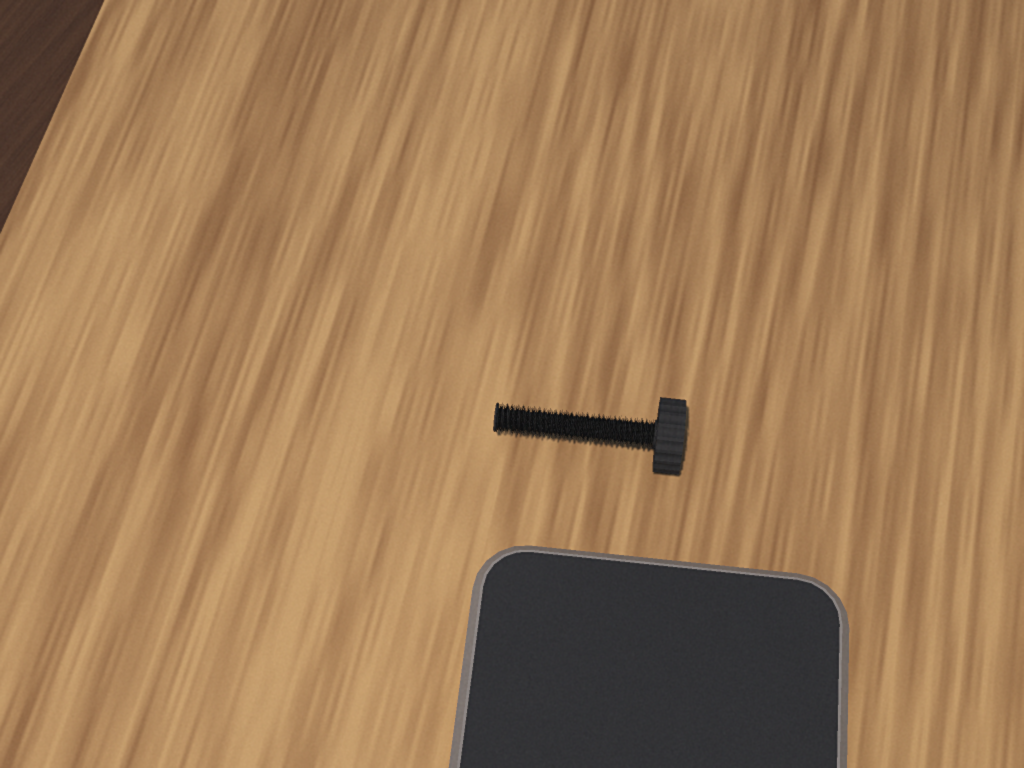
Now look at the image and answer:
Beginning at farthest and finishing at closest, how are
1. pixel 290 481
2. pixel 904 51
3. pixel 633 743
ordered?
pixel 904 51 → pixel 290 481 → pixel 633 743

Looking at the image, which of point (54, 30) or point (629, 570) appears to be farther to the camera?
point (54, 30)

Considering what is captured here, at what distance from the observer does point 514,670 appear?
29.8cm

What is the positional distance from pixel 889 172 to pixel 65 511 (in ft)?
0.606

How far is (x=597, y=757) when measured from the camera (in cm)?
29.0

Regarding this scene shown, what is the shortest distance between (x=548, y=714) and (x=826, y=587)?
0.185ft

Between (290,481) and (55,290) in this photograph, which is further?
(55,290)

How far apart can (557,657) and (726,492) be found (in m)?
0.050

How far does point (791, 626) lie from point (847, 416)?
0.050 metres

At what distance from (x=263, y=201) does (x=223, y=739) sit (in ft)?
0.383

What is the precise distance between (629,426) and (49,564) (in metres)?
0.113

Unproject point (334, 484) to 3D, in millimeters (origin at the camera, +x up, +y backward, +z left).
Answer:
(-19, -325, 34)

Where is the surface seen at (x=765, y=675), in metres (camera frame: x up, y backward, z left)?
(-0.052, -0.297, -0.045)

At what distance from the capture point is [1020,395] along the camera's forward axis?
13.16 inches

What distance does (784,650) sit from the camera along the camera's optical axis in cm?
30.0

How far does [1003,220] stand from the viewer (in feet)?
1.163

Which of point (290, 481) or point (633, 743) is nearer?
point (633, 743)

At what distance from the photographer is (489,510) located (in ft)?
1.056

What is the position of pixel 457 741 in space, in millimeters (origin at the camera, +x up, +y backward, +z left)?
(-62, -292, 9)

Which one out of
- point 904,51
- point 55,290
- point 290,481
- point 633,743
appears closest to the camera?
point 633,743

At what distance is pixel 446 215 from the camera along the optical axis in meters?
0.355

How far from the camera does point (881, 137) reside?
36.5cm

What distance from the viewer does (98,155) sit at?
36.3 centimetres
